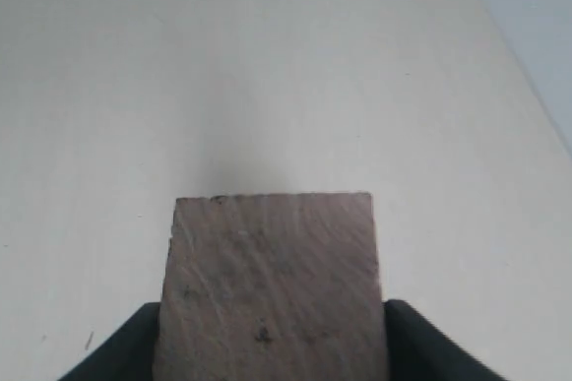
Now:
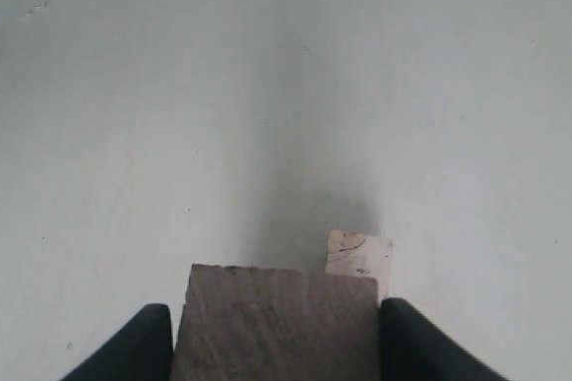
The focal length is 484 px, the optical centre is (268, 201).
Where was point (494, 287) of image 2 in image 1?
[387, 268]
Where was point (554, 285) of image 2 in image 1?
[430, 264]
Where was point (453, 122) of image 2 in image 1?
[353, 139]
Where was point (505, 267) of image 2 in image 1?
[395, 252]
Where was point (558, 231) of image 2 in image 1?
[432, 223]
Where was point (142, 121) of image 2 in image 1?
[88, 138]
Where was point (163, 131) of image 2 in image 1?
[110, 147]
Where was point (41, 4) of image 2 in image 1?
out of view
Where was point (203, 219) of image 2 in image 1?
[153, 223]
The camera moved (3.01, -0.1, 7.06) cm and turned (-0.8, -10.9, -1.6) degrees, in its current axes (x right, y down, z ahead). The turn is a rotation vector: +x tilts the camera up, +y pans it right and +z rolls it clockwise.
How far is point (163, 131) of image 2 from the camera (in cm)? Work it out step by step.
Same point in image 1: (110, 147)
Lens distortion: small
With the camera's turn undone = (110, 147) rotated by (0.8, 10.9, 1.6) degrees = (208, 140)
Shift in x = 208 - 163 = 45 px
Pixels from centre = 208 - 268 = -60 px
Depth = (focal length * move right - pixels from centre * move ahead) / shift = (484 * 3.01 - (-60) * 7.06) / 45 = (1456.84 - (-423.6)) / 45 = 1880.44 / 45 = 41.8 cm
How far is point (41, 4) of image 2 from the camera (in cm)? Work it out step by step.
Same point in image 1: out of view, so can't triangulate
Estimated depth ~ 50.9 cm
